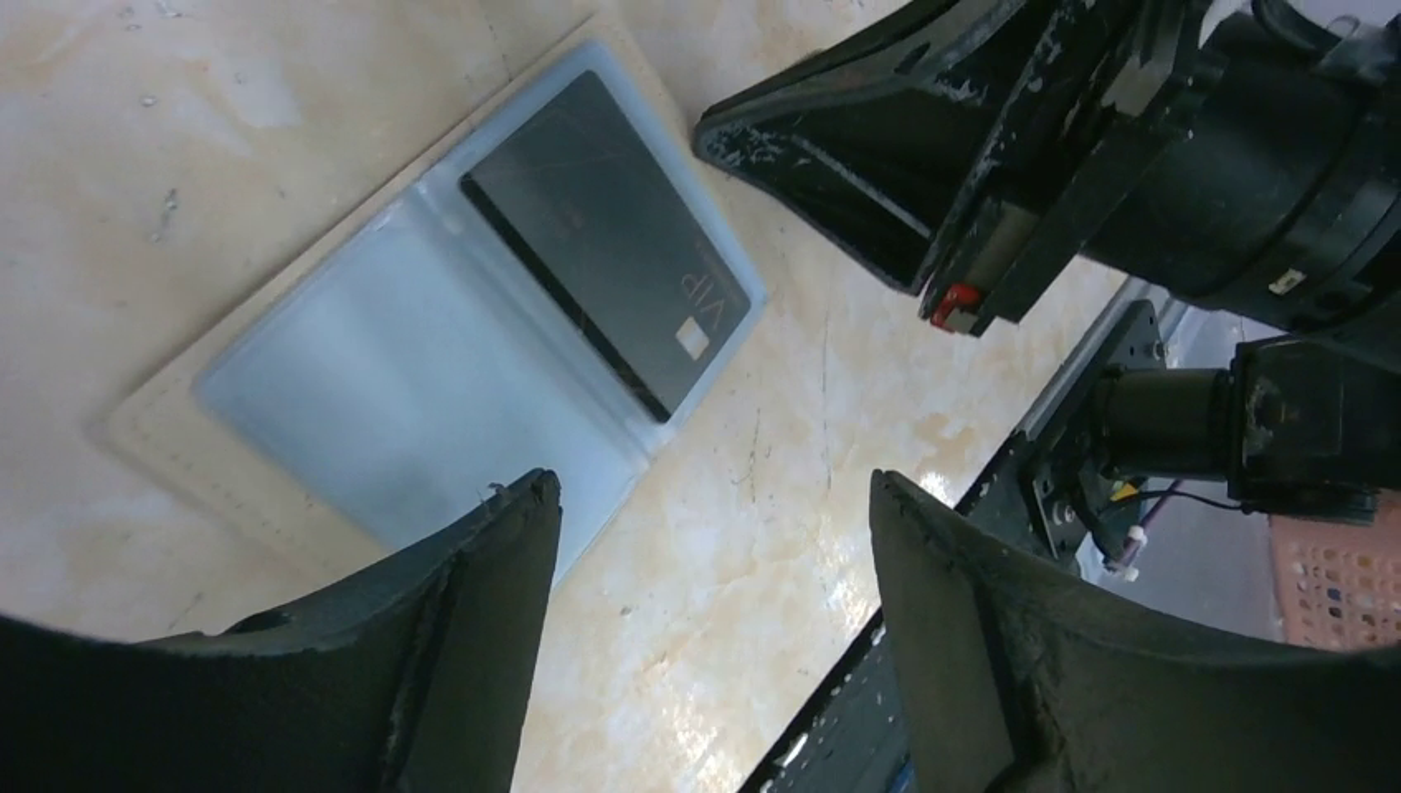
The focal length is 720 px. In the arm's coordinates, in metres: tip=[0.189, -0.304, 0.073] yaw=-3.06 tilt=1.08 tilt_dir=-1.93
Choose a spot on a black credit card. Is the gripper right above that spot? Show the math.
Black credit card: pixel (570, 190)
Going straight down, the gripper lands at: (581, 476)
Offset right in the picture ≈ -0.009 m
Offset up in the picture ≈ 0.074 m
Picture right, in the arm's axes = (cos(yaw), sin(yaw)) = (cos(-3.06), sin(-3.06)) = (-0.997, -0.082)
Picture up, in the arm's axes = (-sin(yaw), cos(yaw)) = (0.082, -0.997)
Move = offset right * picture right + offset up * picture up = -0.009 * (-0.997, -0.082) + 0.074 * (0.082, -0.997) = (0.015, -0.073) m
Goal = tip + move = (0.189, -0.304) + (0.015, -0.073) = (0.204, -0.377) m
Distance to move = sqrt(0.015^2 + (-0.073)^2) = 0.075 m
Lined up (within 0.02 m)? 0.075 >= 0.02, so no
